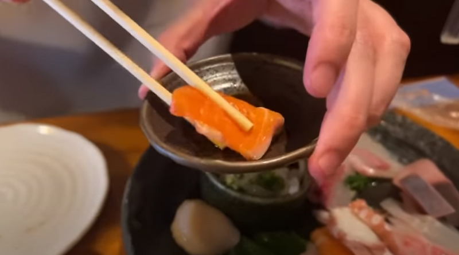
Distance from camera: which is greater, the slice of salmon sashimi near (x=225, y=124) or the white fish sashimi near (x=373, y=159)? The white fish sashimi.
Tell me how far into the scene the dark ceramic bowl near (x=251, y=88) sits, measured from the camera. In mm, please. 500 mm.
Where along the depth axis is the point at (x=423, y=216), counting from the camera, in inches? 20.9 in.
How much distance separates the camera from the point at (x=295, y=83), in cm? 49.1 cm.
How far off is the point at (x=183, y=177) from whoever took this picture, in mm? 553 mm.
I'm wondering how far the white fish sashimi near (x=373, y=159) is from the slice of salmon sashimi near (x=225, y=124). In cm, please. 16.9 cm.
